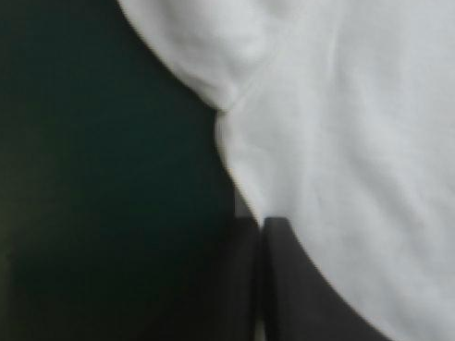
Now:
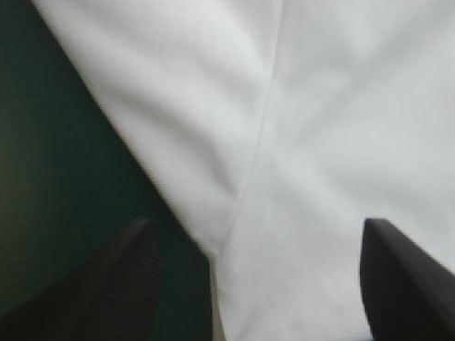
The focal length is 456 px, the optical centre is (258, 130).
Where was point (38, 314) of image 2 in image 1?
on the gripper
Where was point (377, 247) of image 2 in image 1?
on the gripper
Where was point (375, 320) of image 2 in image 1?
on the gripper
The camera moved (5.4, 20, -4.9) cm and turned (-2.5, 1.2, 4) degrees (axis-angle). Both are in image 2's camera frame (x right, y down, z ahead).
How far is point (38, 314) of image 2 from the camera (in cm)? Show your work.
In image 1: it moves with the camera, so can't triangulate
Estimated depth ≈ 7.4 cm
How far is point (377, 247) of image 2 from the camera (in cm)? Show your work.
In image 1: it moves with the camera, so can't triangulate
Estimated depth ≈ 10.5 cm
